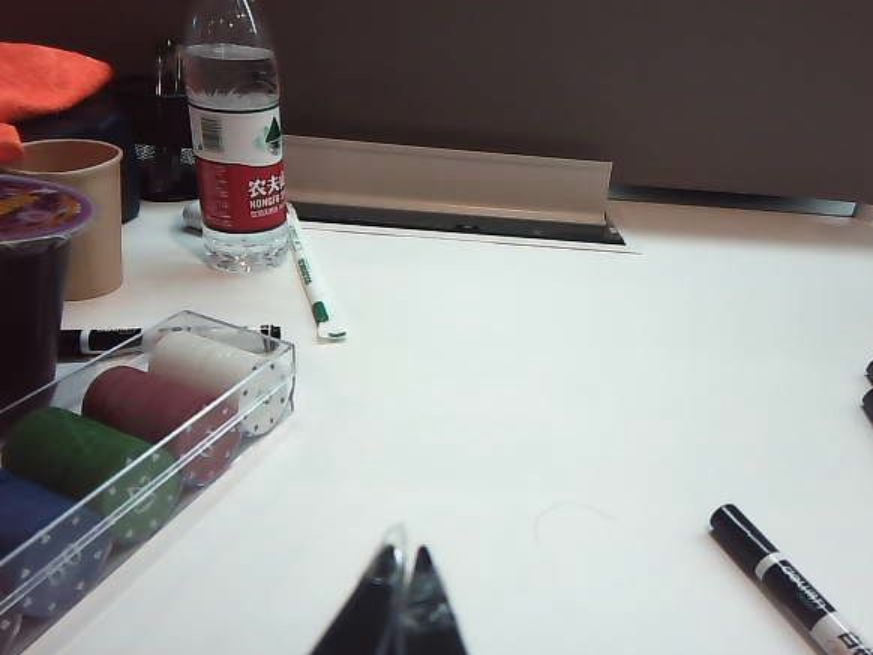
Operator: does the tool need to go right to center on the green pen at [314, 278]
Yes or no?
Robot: no
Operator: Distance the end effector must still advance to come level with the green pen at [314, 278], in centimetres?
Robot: 40.2 centimetres
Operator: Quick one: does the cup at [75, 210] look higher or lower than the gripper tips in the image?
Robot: higher
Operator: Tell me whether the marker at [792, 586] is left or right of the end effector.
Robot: right
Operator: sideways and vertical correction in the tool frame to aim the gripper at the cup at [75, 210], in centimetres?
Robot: left: 17.7 centimetres, down: 3.9 centimetres
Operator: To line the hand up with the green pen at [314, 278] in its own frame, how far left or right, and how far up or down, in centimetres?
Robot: left: 11.4 centimetres, down: 15.9 centimetres
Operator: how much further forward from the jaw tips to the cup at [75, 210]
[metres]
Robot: 0.235 metres
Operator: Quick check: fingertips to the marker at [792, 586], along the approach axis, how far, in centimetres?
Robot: 13.1 centimetres
